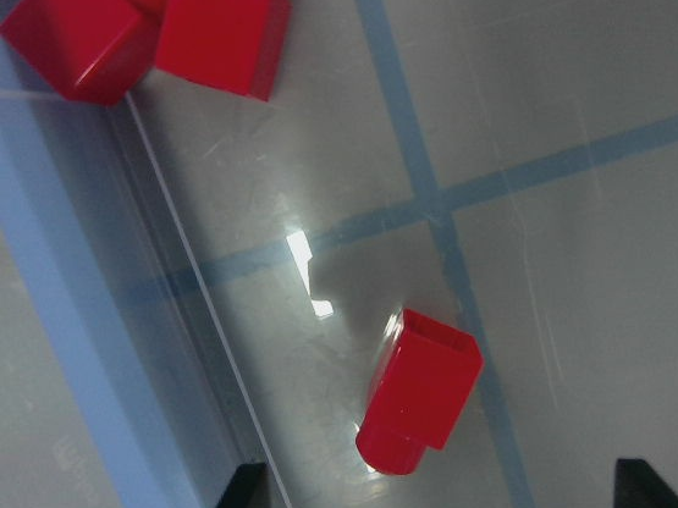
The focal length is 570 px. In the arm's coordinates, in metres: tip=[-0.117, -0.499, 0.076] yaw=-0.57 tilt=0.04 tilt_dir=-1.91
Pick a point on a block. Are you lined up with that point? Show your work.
Block: at (422, 397)
Spot straight below the gripper: (428, 411)
Gap right in the image ≈ -0.002 m
Gap up in the image ≈ 0.006 m
Image right, in the arm's axes = (cos(yaw), sin(yaw)) = (cos(-0.57), sin(-0.57)) = (0.842, -0.540)
Image up, in the arm's axes = (-sin(yaw), cos(yaw)) = (0.540, 0.842)
Move = gap right · image right + gap up · image up = -0.002 · (0.842, -0.540) + 0.006 · (0.540, 0.842) = (0.002, 0.006) m
New position = tip + move = (-0.117, -0.499) + (0.002, 0.006) = (-0.115, -0.493) m
Distance to move = √(0.002² + 0.006²) = 0.006 m
Lined up (within 0.02 m)? 0.006 < 0.02, so yes
